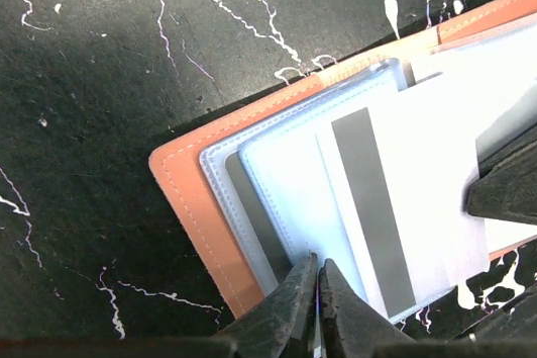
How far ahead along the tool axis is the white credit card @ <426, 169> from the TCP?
3 cm.

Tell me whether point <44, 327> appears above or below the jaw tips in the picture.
Below.

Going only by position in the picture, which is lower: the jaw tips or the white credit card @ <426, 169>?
The jaw tips.

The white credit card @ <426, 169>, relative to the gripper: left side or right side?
Right.

